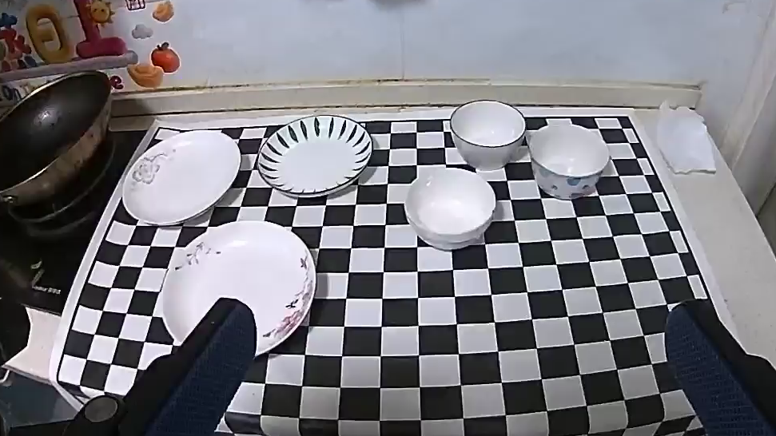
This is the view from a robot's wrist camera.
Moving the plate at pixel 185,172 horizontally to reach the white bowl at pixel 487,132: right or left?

Right

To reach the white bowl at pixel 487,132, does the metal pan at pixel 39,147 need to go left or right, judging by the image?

Right

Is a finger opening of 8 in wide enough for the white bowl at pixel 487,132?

Yes

